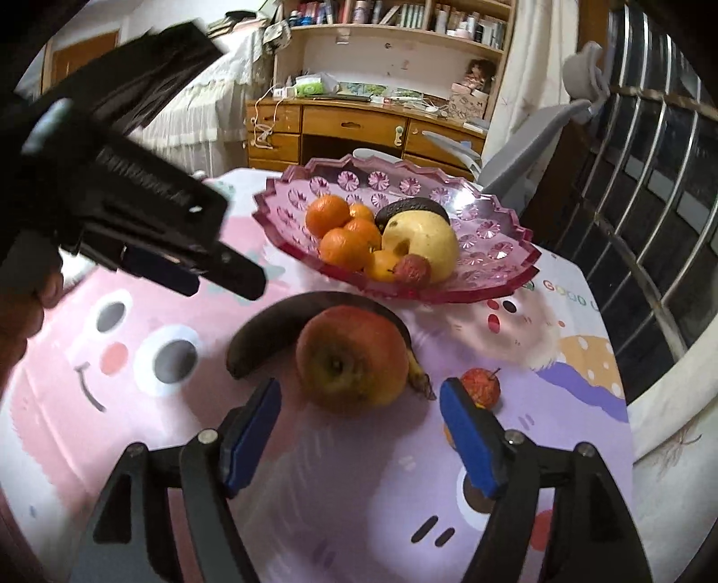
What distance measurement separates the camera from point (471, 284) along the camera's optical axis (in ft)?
0.748

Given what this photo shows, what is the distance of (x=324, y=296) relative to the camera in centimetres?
20.4

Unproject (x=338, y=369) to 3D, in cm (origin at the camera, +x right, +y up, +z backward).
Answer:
(-1.2, -3.2, -14.1)

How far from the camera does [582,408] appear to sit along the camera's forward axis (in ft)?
0.599

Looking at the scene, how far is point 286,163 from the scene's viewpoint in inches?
48.39

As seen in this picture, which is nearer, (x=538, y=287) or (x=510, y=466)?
(x=510, y=466)

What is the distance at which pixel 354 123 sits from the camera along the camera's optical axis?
100.7cm

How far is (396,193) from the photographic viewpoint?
34.0 centimetres

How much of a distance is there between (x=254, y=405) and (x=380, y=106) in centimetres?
127.7

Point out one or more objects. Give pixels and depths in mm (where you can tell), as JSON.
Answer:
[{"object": "yellow fruit", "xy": [426, 245], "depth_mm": 211}, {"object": "pink faceted bowl", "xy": [404, 289], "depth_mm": 155}, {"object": "blackened banana", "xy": [265, 337], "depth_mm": 179}, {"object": "big red-green apple", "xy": [352, 357], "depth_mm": 140}, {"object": "small red fruit", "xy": [413, 269], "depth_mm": 194}, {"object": "barred window", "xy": [651, 202]}]

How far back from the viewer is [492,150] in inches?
30.72

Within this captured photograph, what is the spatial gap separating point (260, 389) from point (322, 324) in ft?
0.182

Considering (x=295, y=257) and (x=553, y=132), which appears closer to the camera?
(x=295, y=257)

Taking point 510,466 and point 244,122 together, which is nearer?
point 510,466

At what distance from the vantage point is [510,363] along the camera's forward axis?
8.37 inches

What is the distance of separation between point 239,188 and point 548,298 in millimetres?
484

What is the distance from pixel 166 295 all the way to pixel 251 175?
1.011 ft

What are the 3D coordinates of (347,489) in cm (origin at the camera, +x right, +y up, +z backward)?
(-0.8, -10.7, -13.7)
